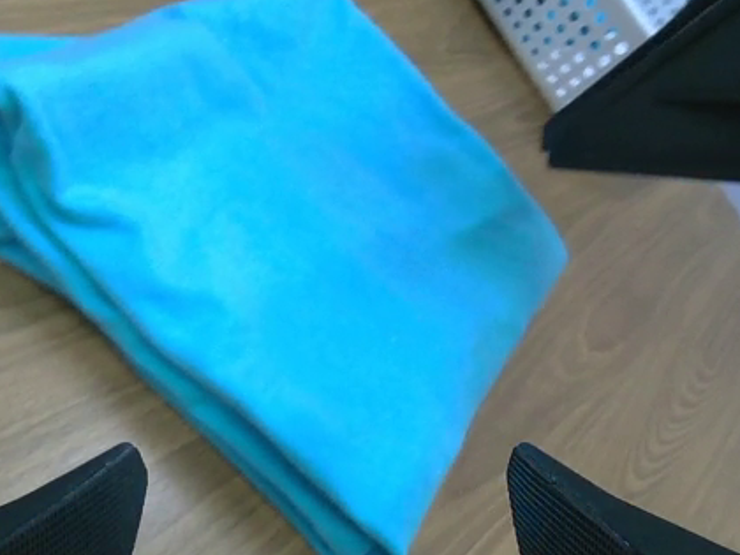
Distance from the jaw tips to the turquoise cloth at (231, 171) along the approach axis in centimetres? Roughly is fine.
14
What's the straight-line gap from fingertip to the basket at (571, 4) in centimetres? Roughly is fine.
41
How much lateral travel brings the tool tip in line with the turquoise cloth at (231, 171) in centimetres? Roughly is fine. Positive means right.
-4
